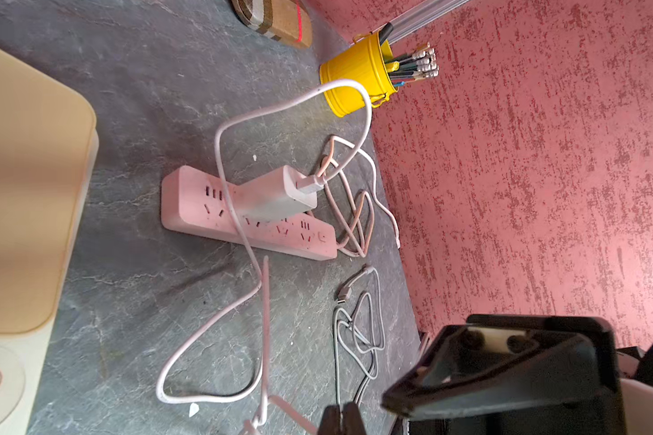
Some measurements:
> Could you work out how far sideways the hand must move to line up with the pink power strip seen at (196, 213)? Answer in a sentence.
The lateral offset of the pink power strip seen at (196, 213) from the gripper fingertips is 11.0 cm left.
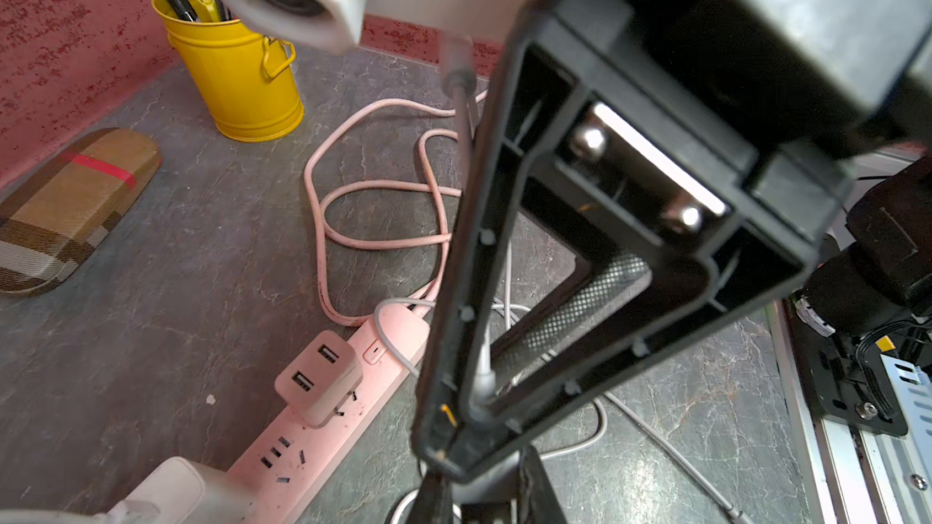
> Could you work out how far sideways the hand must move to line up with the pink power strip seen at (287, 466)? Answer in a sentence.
The lateral offset of the pink power strip seen at (287, 466) from the gripper fingertips is 11.6 cm left.
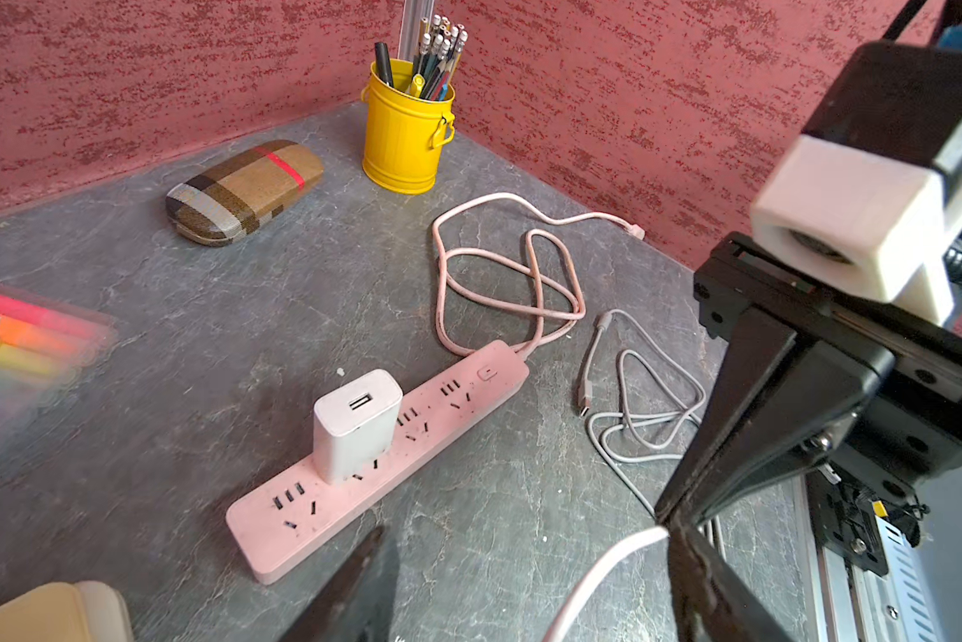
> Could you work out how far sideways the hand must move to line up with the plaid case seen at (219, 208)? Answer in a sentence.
The lateral offset of the plaid case seen at (219, 208) from the gripper fingertips is 27.4 cm left.
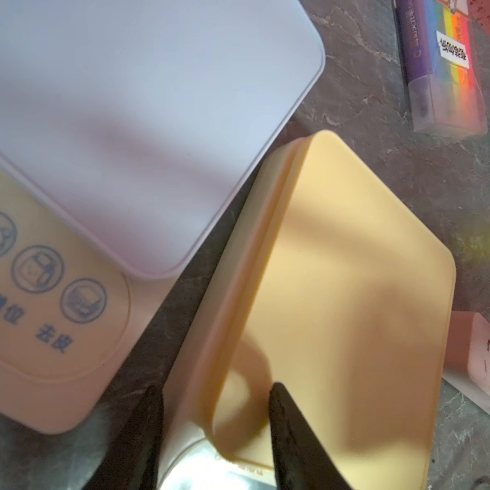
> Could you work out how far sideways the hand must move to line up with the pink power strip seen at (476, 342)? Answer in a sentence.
The lateral offset of the pink power strip seen at (476, 342) from the gripper fingertips is 17.6 cm right.
